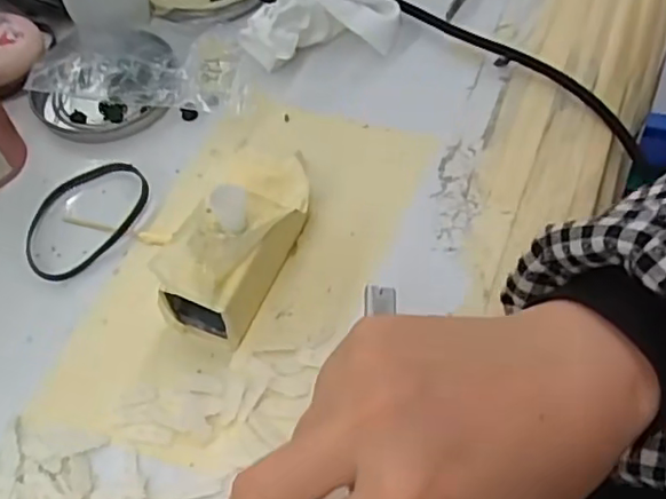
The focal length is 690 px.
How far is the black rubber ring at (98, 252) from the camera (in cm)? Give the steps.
Edge pixels: (32, 271), (135, 167)
True size ≈ 7.0 cm
Apparent size = √((135 − 32)² + (271 − 167)²) = 146 px
Distance from the camera = focal length × true size / apparent size = 690 × 7.0 / 146 = 33.1 cm
